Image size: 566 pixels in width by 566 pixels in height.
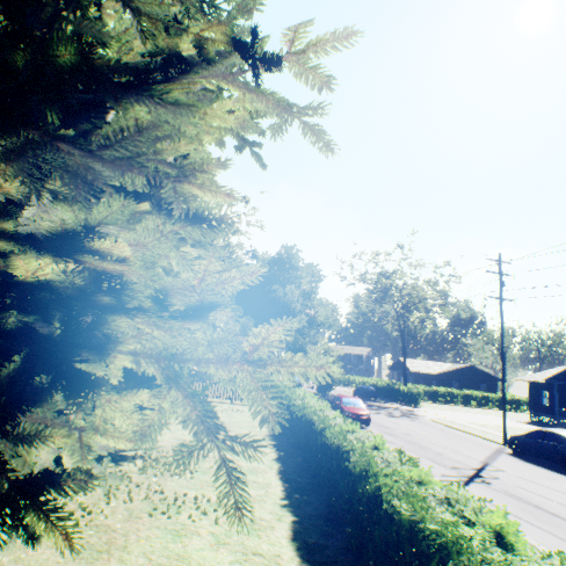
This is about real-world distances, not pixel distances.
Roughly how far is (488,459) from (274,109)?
19644mm

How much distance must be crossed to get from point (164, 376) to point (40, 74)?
233 centimetres

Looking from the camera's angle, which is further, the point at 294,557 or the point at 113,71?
the point at 294,557

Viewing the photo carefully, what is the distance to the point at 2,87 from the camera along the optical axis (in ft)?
9.19

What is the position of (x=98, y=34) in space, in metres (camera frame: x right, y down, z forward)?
(-1.40, -1.88, 2.76)

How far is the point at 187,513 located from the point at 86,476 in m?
6.58

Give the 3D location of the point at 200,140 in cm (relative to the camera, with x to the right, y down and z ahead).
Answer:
(-136, -232, 601)

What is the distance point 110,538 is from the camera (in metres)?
6.70

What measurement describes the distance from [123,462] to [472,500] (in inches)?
383

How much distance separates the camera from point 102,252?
2.58 metres

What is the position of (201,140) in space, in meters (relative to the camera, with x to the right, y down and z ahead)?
(-1.34, -2.33, 6.02)

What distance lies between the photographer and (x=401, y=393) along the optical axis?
156 ft

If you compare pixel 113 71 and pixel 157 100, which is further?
pixel 157 100

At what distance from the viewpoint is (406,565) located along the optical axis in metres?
5.14

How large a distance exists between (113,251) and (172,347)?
955 millimetres

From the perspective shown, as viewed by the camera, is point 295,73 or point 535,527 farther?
point 535,527

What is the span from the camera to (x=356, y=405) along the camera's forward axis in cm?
2468

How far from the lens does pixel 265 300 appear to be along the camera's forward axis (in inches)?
2693

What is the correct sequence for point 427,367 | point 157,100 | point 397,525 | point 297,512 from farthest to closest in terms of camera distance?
1. point 427,367
2. point 297,512
3. point 397,525
4. point 157,100

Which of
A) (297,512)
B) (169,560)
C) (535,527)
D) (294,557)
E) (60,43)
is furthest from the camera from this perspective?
(535,527)

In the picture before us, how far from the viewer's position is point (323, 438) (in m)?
10.9

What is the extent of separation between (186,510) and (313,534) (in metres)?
2.79

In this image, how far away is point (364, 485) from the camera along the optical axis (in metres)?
7.46
